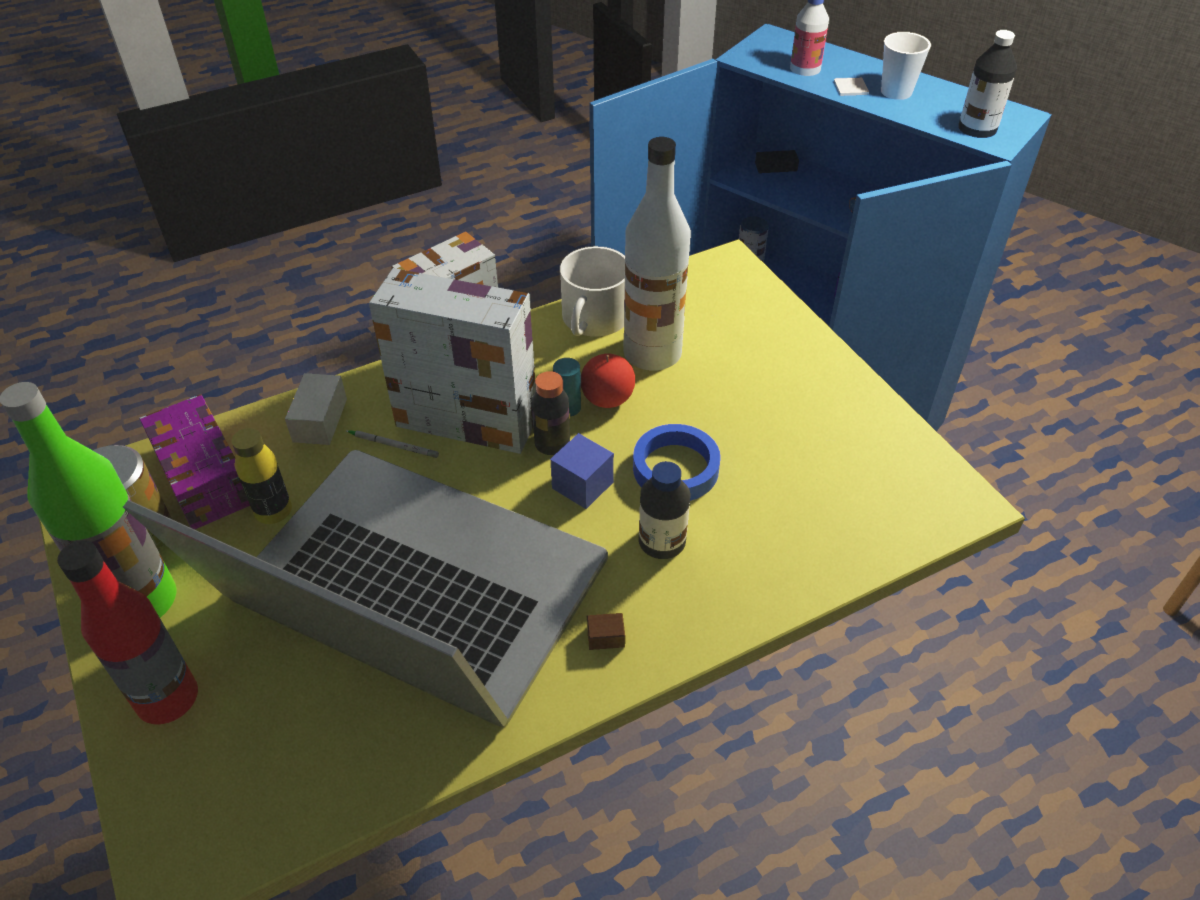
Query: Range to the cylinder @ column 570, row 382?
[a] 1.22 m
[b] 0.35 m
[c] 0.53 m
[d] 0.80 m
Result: [a]
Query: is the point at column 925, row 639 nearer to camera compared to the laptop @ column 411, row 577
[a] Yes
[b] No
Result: [b]
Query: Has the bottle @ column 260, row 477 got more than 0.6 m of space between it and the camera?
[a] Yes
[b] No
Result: [a]
